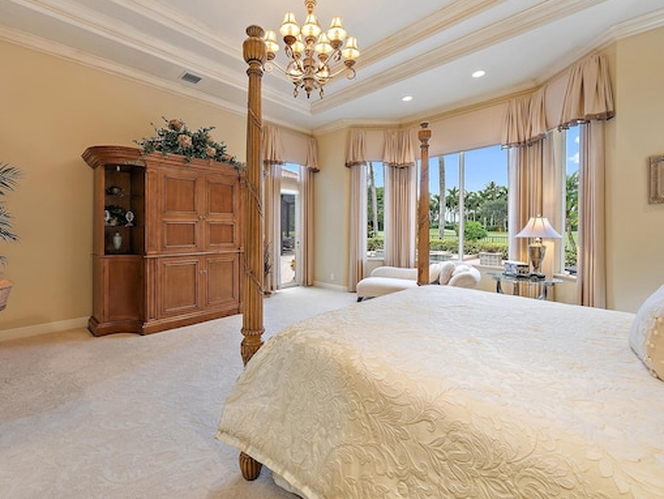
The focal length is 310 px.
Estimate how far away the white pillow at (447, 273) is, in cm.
449.4
